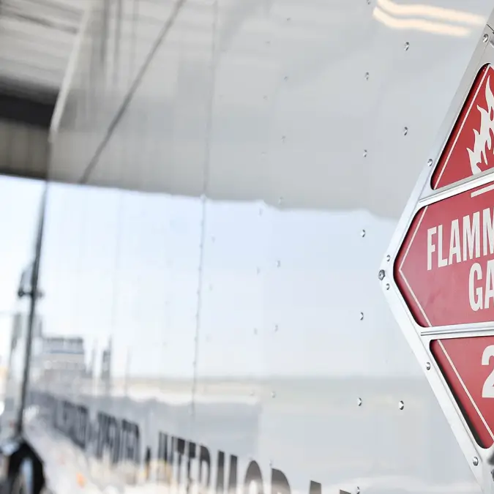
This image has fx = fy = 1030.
what is distance of the white flame icon at <492, 135> to the camera
[1] 0.948m [2] 1.820m [3] 3.496m [4] 6.714m

1

